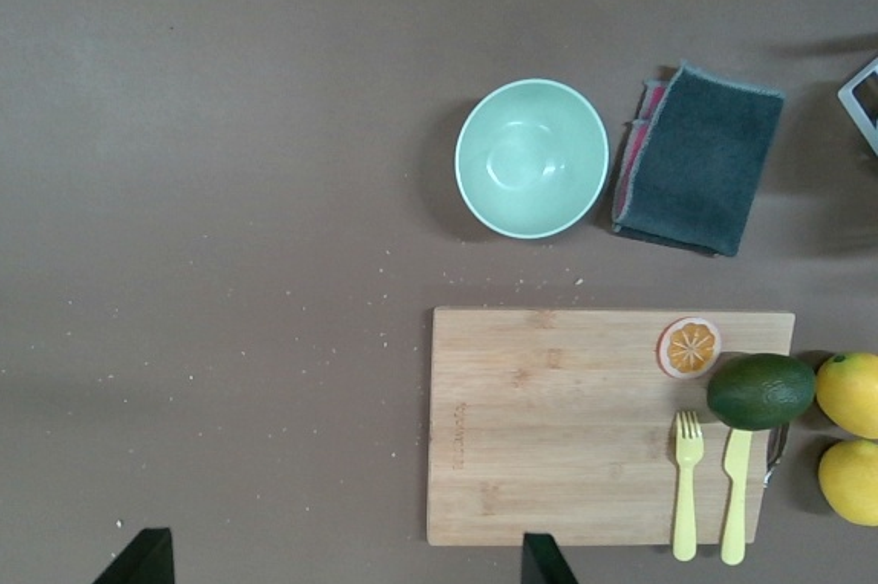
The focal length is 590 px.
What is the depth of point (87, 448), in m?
0.567
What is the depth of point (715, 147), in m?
0.490
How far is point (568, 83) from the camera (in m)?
0.495
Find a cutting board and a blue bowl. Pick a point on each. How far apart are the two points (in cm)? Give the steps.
Cutting board: pixel (552, 404), depth ≈ 54.6 cm
Blue bowl: pixel (533, 146), depth ≈ 49.0 cm
Difference across the image ≈ 22.4 cm
Depth difference = 54.6 − 49.0 = 5.6 cm
Total distance = √(difference across the image² + depth difference²) = √(22.4² + 5.6²) = 23.1 cm
